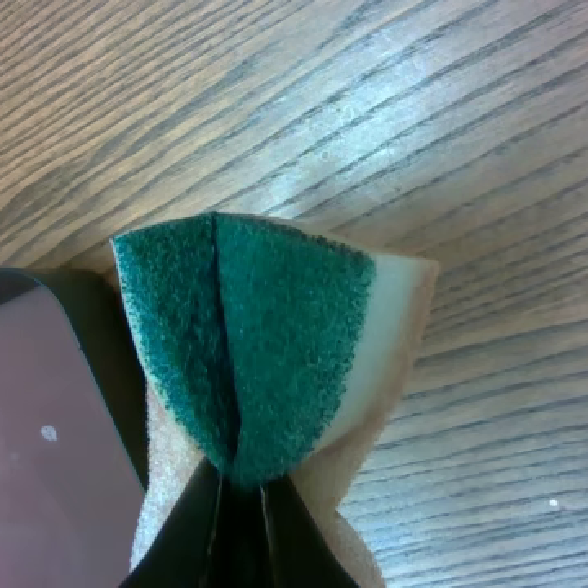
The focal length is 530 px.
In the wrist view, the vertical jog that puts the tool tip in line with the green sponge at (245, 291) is 3.6 cm up.
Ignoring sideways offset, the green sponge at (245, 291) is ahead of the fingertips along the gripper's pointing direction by 0.6 cm.
